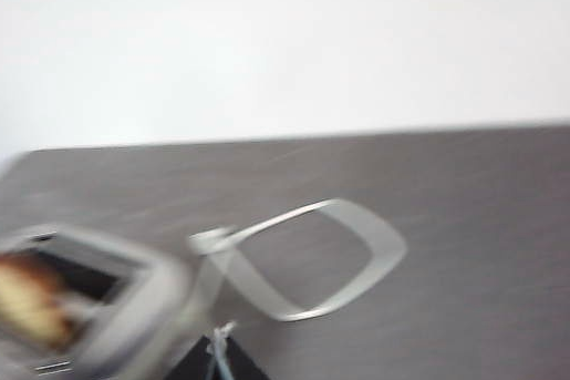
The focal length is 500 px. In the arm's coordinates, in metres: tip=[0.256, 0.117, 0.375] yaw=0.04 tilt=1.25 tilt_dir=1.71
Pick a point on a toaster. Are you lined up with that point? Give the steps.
Toaster: pixel (117, 339)
Spot straight below the gripper: below the picture
Offset right in the picture: about -0.131 m
Offset up in the picture: about 0.166 m
Picture right, in the arm's axes = (cos(yaw), sin(yaw)) = (cos(0.04), sin(0.04)) = (0.999, 0.040)
Picture up, in the arm's axes = (-sin(yaw), cos(yaw)) = (-0.040, 0.999)
Move = offset right * picture right + offset up * picture up = -0.131 * (0.999, 0.040) + 0.166 * (-0.040, 0.999) = (-0.138, 0.161) m
Goal = tip + move = (0.256, 0.117) + (-0.138, 0.161) = (0.118, 0.278) m
Distance to move = sqrt((-0.138)^2 + 0.161^2) = 0.212 m
Lined up (within 0.02 m)? 0.212 >= 0.02, so no
